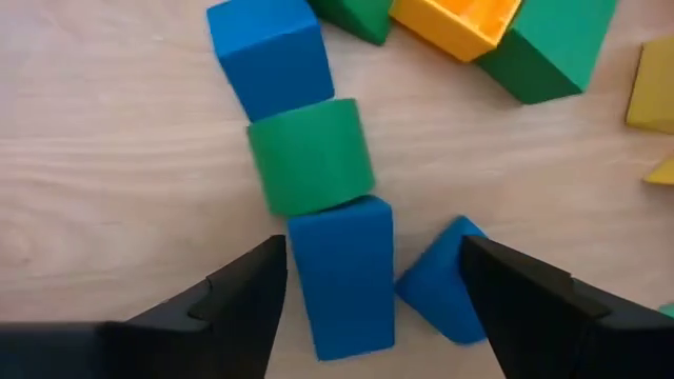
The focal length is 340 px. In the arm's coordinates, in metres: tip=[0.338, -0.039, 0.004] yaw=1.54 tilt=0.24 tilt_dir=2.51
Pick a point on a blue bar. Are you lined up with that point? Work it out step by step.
Blue bar: pixel (342, 276)
Going straight down, the gripper lands at: (371, 252)
Offset right in the image ≈ -0.010 m
Offset up in the image ≈ -0.006 m
Image right, in the arm's axes = (cos(yaw), sin(yaw)) = (cos(1.54), sin(1.54)) = (0.031, 1.000)
Image up, in the arm's axes = (-sin(yaw), cos(yaw)) = (-1.000, 0.031)
Move = offset right * image right + offset up * image up = -0.010 * (0.031, 1.000) + (-0.006) * (-1.000, 0.031) = (0.006, -0.010) m
Goal = tip + move = (0.338, -0.039) + (0.006, -0.010) = (0.344, -0.049) m
Distance to move = sqrt(0.006^2 + (-0.010)^2) = 0.012 m
Lined up (within 0.02 m)? 0.012 < 0.02, so yes
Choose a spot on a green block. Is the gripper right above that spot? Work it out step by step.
Green block: pixel (311, 156)
Going straight down, the gripper lands at: (371, 252)
Offset right in the image ≈ -0.019 m
Offset up in the image ≈ 0.031 m
Image right, in the arm's axes = (cos(yaw), sin(yaw)) = (cos(1.54), sin(1.54)) = (0.031, 1.000)
Image up, in the arm's axes = (-sin(yaw), cos(yaw)) = (-1.000, 0.031)
Move = offset right * image right + offset up * image up = -0.019 * (0.031, 1.000) + 0.031 * (-1.000, 0.031) = (-0.032, -0.018) m
Goal = tip + move = (0.338, -0.039) + (-0.032, -0.018) = (0.306, -0.057) m
Distance to move = sqrt((-0.032)^2 + (-0.018)^2) = 0.037 m
Lined up (within 0.02 m)? 0.037 >= 0.02, so no
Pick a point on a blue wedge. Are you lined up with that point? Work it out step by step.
Blue wedge: pixel (440, 293)
Going straight down, the gripper lands at: (371, 252)
Offset right in the image ≈ 0.025 m
Offset up in the image ≈ -0.016 m
Image right, in the arm's axes = (cos(yaw), sin(yaw)) = (cos(1.54), sin(1.54)) = (0.031, 1.000)
Image up, in the arm's axes = (-sin(yaw), cos(yaw)) = (-1.000, 0.031)
Move = offset right * image right + offset up * image up = 0.025 * (0.031, 1.000) + (-0.016) * (-1.000, 0.031) = (0.017, 0.025) m
Goal = tip + move = (0.338, -0.039) + (0.017, 0.025) = (0.355, -0.014) m
Distance to move = sqrt(0.017^2 + 0.025^2) = 0.030 m
Lined up (within 0.02 m)? 0.030 >= 0.02, so no
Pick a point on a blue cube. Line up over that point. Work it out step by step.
Blue cube: pixel (270, 53)
Going straight down, the gripper lands at: (371, 252)
Offset right in the image ≈ -0.030 m
Offset up in the image ≈ 0.060 m
Image right, in the arm's axes = (cos(yaw), sin(yaw)) = (cos(1.54), sin(1.54)) = (0.031, 1.000)
Image up, in the arm's axes = (-sin(yaw), cos(yaw)) = (-1.000, 0.031)
Move = offset right * image right + offset up * image up = -0.030 * (0.031, 1.000) + 0.060 * (-1.000, 0.031) = (-0.061, -0.028) m
Goal = tip + move = (0.338, -0.039) + (-0.061, -0.028) = (0.277, -0.067) m
Distance to move = sqrt((-0.061)^2 + (-0.028)^2) = 0.067 m
Lined up before the move (within 0.02 m)? 0.067 >= 0.02, so no
